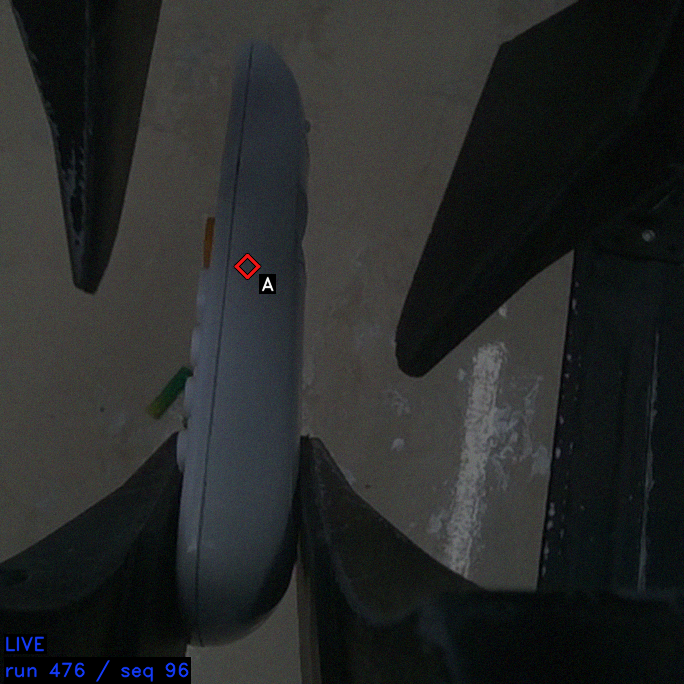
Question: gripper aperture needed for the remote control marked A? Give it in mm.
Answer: 21 mm, roughly.

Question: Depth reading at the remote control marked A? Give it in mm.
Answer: Its depth is about 126 mm.

